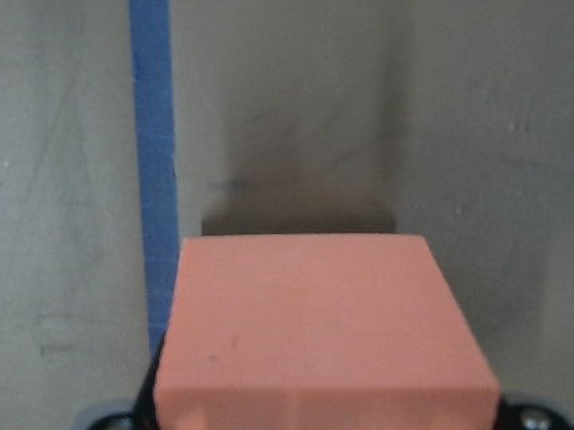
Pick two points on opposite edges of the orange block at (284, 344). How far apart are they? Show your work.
Real span ≈ 6.4 cm
Opposite edges: (164, 344), (476, 344)
Apparent span = 476 − 164 = 312 px
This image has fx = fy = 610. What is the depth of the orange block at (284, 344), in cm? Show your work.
Depth = focal length × real span ÷ apparent span = 610 × 6.4 ÷ 312 = 12.5 cm
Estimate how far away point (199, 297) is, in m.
0.137
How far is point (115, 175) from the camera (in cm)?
16.6
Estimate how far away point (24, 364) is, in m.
0.184
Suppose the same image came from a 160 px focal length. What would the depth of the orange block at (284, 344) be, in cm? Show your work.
Depth = focal length × real span ÷ apparent span = 160 × 6.4 ÷ 312 = 3.3 cm
